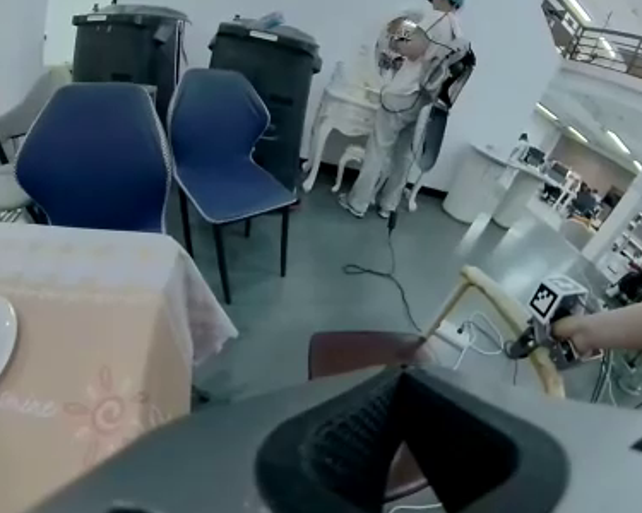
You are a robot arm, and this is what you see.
Given 7 feet, is point (247, 259) nearer the camera than that?
a. Yes
b. No
Answer: a. Yes
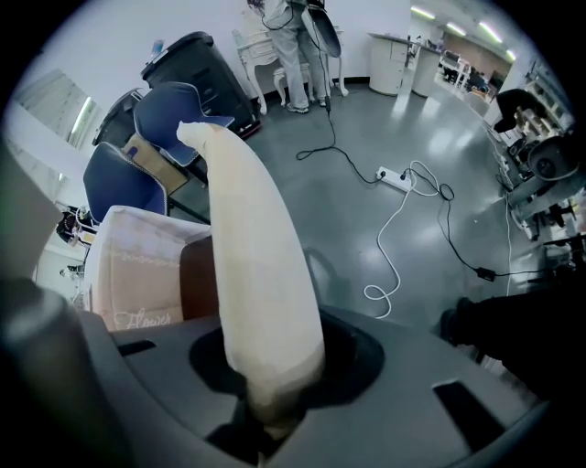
Given 6 feet, is point (367, 180) nearer the camera than that?
a. Yes
b. No
Answer: a. Yes
